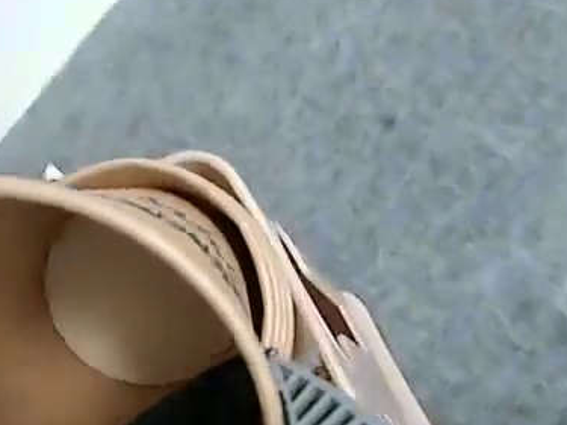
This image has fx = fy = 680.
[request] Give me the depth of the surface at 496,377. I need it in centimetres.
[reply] 27.7 centimetres
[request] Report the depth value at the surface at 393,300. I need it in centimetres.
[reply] 29.7 centimetres
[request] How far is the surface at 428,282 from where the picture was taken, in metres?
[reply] 0.294 metres
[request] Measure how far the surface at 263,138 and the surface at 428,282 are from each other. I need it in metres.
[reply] 0.105 metres
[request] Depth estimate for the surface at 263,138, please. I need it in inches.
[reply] 13.1 inches
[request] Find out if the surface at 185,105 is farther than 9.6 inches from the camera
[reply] yes
